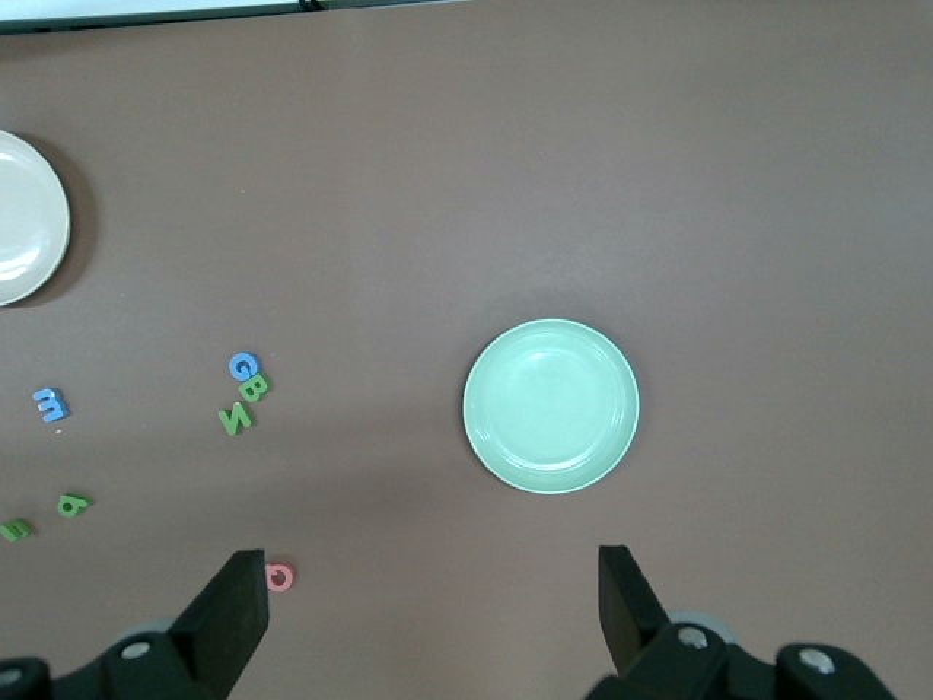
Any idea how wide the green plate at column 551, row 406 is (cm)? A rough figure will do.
20 centimetres or so.
